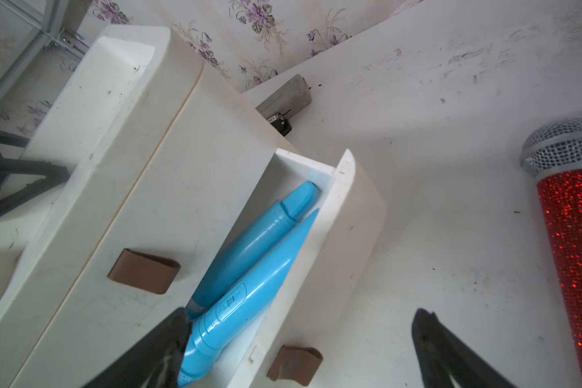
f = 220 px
| the white drawer at pixel [351, 221] in-plane gripper correction (cm) | 4 right and 0 up |
| Euclidean distance to the brown handle at pixel [295, 365] from fingertips (cm) | 7 |
| camera depth of the white drawer at pixel [351, 221] (cm) | 15 |
